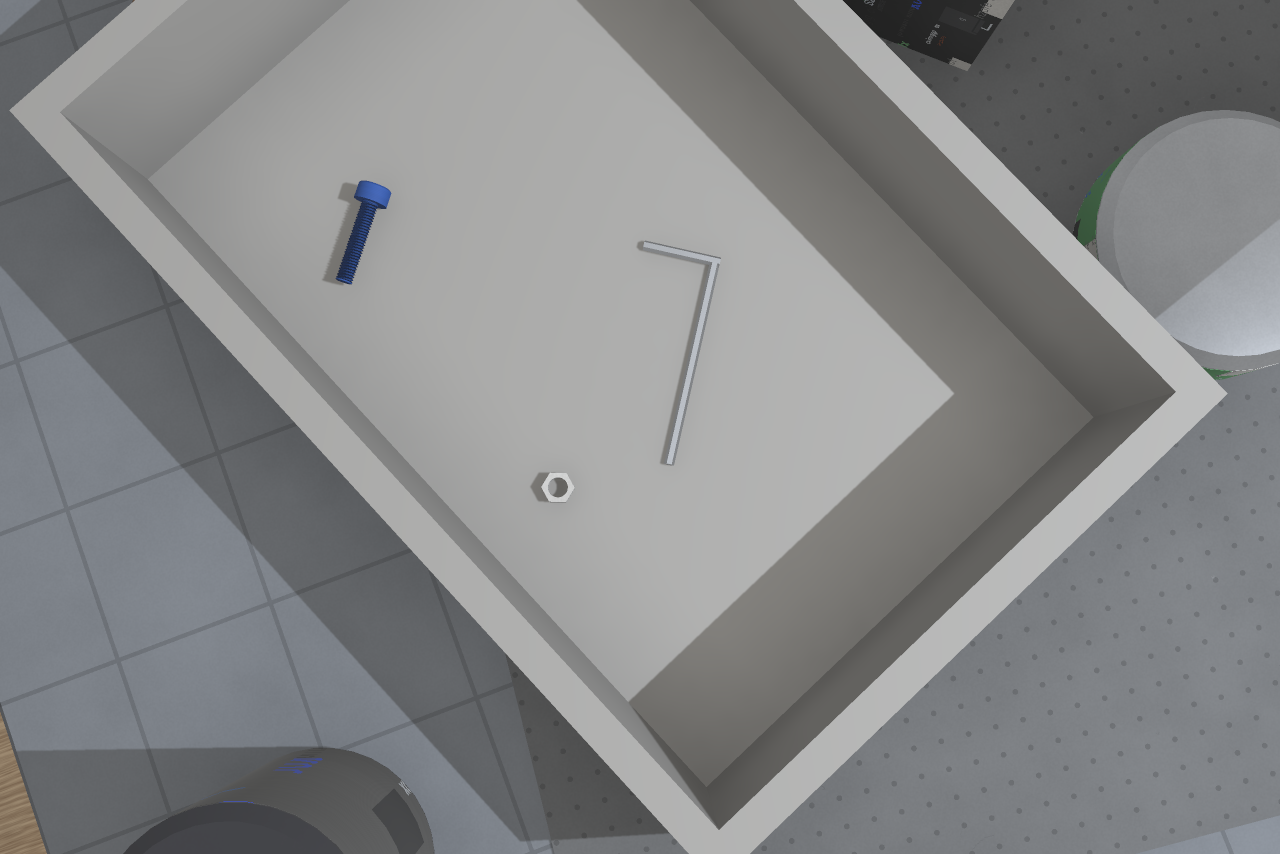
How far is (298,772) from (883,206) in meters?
0.263

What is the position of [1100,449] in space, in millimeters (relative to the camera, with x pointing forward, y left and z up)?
(410, -137, -7)

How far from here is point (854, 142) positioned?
1.489 ft

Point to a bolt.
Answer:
(361, 228)

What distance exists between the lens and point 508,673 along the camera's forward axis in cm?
46.2

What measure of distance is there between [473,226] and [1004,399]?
18.9 cm

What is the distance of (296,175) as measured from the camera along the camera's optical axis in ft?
1.555

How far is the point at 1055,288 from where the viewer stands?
0.409 metres

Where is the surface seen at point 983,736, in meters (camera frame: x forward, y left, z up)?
(0.459, -0.114, -0.103)

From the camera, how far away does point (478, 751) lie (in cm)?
46.0

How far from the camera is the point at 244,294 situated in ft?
1.450

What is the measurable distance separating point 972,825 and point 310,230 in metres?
0.298

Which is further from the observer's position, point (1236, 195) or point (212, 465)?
point (212, 465)

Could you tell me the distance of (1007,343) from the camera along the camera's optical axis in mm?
469

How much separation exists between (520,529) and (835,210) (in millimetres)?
152

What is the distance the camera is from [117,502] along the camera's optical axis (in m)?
0.468

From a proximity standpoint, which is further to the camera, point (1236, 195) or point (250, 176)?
point (250, 176)
